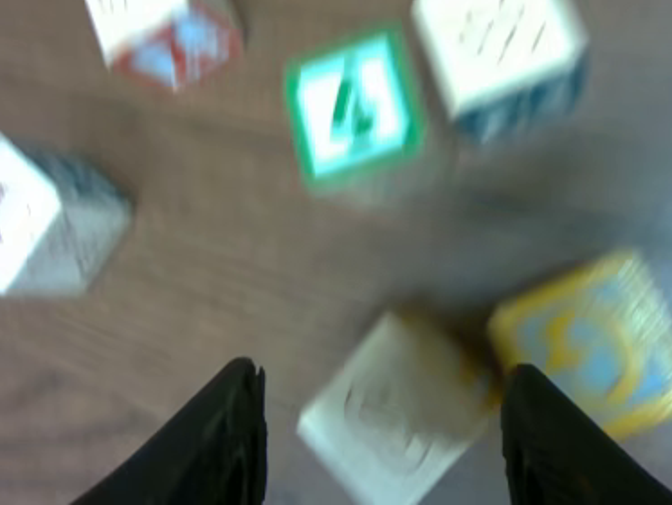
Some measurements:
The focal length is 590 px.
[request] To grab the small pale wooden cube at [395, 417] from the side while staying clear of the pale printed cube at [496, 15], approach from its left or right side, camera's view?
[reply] Left
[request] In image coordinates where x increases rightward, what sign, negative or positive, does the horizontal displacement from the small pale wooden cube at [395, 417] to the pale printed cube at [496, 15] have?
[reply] Positive
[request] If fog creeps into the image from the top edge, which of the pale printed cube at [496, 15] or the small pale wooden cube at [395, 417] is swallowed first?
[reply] The pale printed cube
